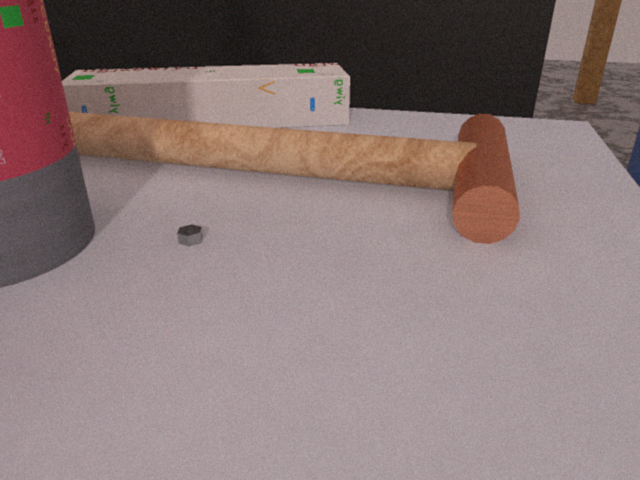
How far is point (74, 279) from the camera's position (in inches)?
7.87

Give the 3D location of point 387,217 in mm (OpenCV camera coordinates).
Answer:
(32, -11, 246)

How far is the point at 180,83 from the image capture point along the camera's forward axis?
0.345 metres

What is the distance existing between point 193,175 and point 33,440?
18.0 cm

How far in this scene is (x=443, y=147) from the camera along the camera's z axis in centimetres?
26.0

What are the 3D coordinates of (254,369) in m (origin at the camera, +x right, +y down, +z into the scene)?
(-0.020, 0.039, 0.157)

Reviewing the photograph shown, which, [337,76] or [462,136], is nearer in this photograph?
[462,136]

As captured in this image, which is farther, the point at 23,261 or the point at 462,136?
the point at 462,136

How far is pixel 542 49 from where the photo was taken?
24.73 inches

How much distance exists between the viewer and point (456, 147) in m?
0.259

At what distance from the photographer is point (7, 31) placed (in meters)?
0.170

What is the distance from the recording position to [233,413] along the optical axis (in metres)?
0.142

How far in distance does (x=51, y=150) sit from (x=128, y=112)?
16.5 centimetres

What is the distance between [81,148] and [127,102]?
5.6 centimetres

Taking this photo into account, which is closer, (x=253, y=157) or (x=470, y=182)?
(x=470, y=182)

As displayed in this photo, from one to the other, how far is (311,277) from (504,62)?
54.9 cm

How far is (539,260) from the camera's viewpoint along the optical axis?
21.2 centimetres
